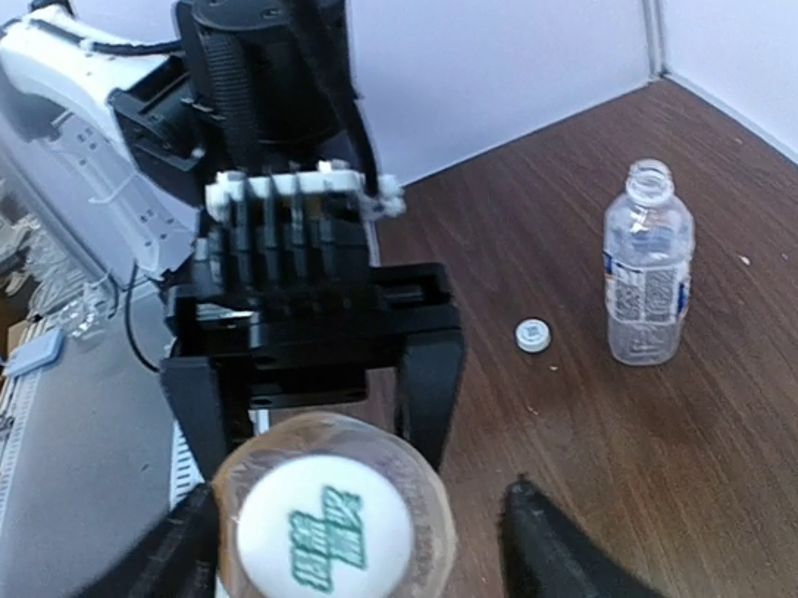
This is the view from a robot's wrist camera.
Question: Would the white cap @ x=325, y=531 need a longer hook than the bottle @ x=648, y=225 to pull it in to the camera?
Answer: no

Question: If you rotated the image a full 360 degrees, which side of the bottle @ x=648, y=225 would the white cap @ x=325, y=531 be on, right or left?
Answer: left

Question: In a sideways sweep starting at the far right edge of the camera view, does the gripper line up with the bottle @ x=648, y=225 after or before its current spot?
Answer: before

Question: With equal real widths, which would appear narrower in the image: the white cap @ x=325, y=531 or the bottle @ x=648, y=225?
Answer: the bottle

